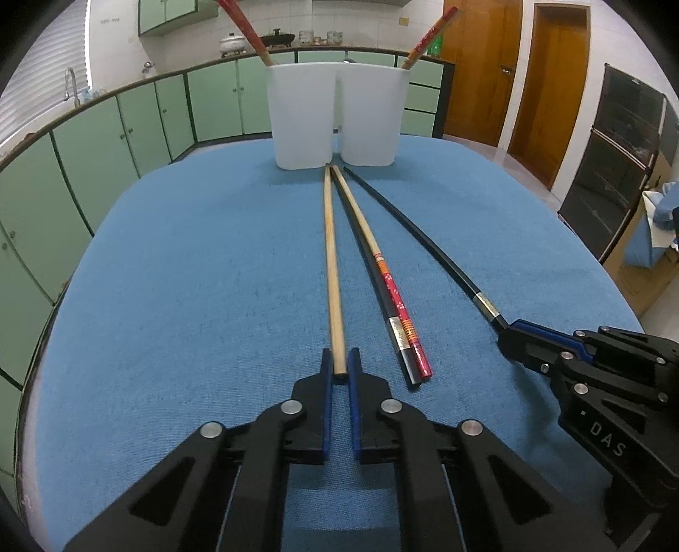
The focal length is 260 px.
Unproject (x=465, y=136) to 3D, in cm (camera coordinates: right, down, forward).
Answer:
(136.7, -163.6, 222.2)

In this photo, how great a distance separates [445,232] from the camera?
0.204 m

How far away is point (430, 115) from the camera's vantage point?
1661 millimetres

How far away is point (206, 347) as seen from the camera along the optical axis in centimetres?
13.1

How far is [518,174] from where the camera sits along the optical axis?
1726 millimetres

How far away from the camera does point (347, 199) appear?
22.3 cm

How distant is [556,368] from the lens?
9.0 cm

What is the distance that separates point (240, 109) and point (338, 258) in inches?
86.28

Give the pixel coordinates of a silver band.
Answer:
[486,305]

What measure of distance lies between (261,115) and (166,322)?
2.176m

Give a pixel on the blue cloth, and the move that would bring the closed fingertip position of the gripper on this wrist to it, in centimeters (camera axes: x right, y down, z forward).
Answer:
(192, 276), offset (-10.5, -4.3, 3.4)

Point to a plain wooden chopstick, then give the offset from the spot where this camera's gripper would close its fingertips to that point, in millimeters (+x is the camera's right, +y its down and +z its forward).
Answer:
[330, 263], offset (-5, -51, 39)

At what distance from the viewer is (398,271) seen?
172 millimetres

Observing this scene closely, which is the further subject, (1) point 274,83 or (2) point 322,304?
(1) point 274,83

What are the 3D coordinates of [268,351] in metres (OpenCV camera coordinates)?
(-0.038, 0.034, 0.133)

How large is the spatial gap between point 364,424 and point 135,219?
0.300 metres

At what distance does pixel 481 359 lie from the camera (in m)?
0.131

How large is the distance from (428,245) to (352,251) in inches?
2.30

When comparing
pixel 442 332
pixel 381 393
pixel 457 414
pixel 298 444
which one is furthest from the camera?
pixel 442 332

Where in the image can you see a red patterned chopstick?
(401, 310)

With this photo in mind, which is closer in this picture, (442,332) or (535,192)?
(442,332)
